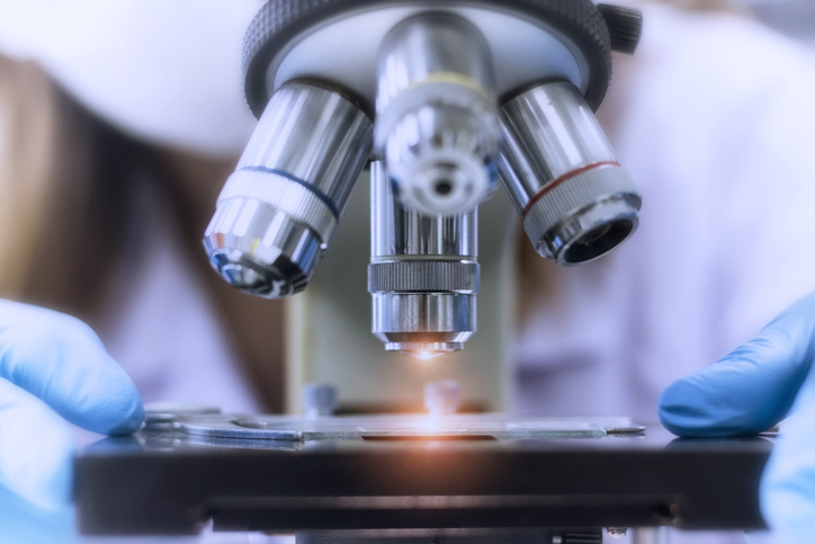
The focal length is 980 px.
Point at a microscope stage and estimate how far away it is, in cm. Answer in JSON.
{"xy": [413, 476], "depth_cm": 18.2}
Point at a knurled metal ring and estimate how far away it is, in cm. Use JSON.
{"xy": [423, 276], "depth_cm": 20.7}
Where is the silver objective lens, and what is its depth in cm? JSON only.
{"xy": [287, 192], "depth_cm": 19.0}
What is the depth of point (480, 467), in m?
0.181
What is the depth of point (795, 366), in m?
0.232
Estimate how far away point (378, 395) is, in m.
0.289
